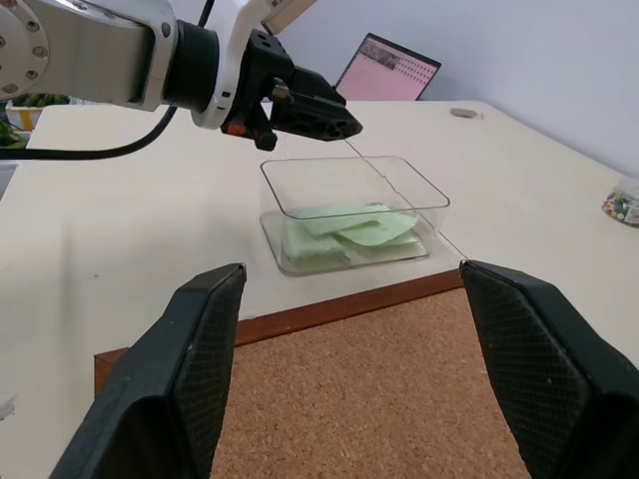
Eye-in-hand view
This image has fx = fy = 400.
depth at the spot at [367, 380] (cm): 23.1
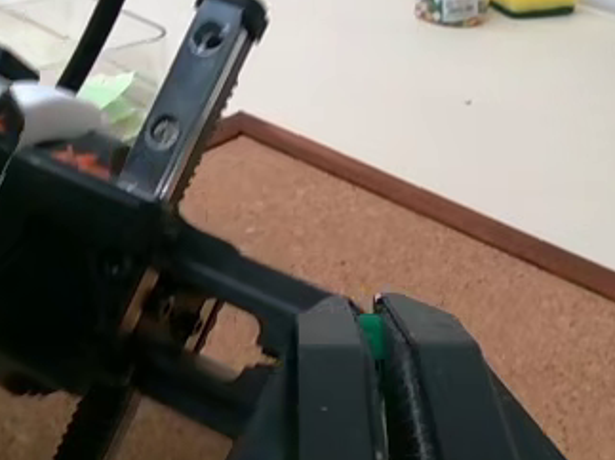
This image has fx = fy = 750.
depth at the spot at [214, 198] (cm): 35.0
